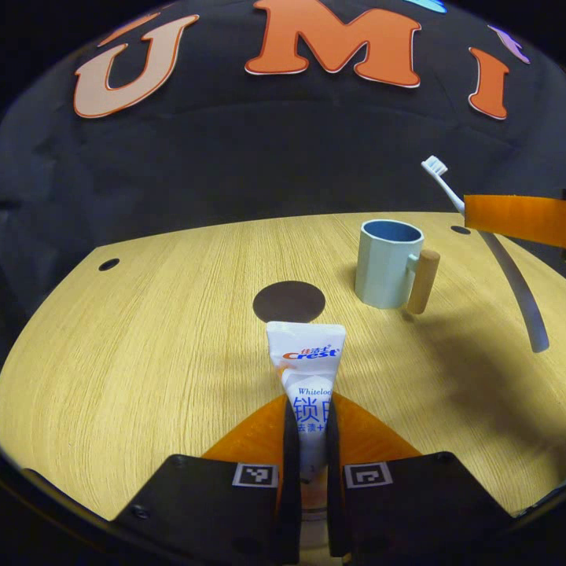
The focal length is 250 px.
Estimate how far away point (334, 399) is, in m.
0.136
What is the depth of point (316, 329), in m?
0.153
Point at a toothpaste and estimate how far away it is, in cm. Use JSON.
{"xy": [305, 344], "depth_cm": 15.1}
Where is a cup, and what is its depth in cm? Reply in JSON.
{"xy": [396, 266], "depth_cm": 27.7}
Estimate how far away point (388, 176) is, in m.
0.526
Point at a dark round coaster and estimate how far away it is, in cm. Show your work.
Pixel: (288, 301)
Opposite edges: (253, 300), (325, 302)
Size in pixels = sqrt((325 - 253)**2 + (302 - 300)**2) = 72 px
Physical size ~ 9.4 cm
Distance from the camera = focal length * physical size / size in pixels = 250 * 9.4 / 72 = 32.6 cm
